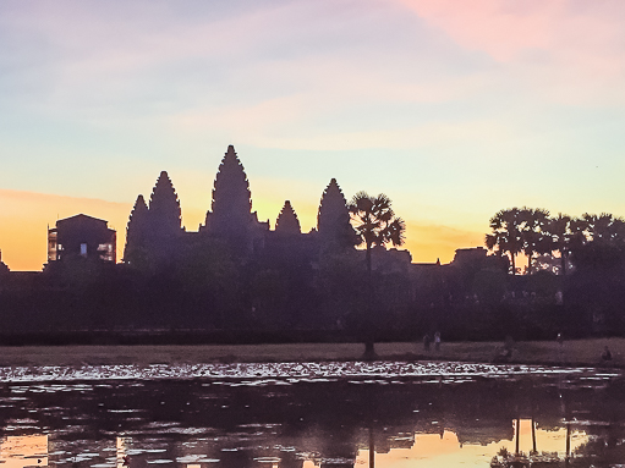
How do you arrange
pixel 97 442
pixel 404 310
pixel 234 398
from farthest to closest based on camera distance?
1. pixel 404 310
2. pixel 234 398
3. pixel 97 442

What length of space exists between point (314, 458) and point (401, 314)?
59925 mm

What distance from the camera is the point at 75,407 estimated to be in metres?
23.0

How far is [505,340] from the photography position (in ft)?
173

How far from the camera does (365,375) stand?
34.9 metres

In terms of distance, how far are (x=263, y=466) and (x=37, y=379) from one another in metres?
23.1

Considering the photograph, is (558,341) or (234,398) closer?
(234,398)

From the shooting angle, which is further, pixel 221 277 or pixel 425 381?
pixel 221 277

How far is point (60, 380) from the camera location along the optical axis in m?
34.1

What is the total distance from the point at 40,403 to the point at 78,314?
2040 inches

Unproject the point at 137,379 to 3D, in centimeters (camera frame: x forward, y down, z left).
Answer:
(3391, 506, 607)

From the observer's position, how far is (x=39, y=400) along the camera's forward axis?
25.4 meters

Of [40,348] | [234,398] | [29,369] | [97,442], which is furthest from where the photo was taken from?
[40,348]

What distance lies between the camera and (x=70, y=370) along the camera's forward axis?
131 feet

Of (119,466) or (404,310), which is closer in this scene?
(119,466)

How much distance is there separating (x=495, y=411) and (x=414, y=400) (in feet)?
10.6

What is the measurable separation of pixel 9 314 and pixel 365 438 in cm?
6314

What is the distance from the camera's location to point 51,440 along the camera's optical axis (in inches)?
658

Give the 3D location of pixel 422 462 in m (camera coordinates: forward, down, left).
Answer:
(14.18, 3.29, -1.58)

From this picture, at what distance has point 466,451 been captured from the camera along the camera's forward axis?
607 inches

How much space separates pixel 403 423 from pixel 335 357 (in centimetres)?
2819

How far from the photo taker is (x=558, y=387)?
28483 millimetres

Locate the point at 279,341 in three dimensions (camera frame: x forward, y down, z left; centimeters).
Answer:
(5728, 627, 192)
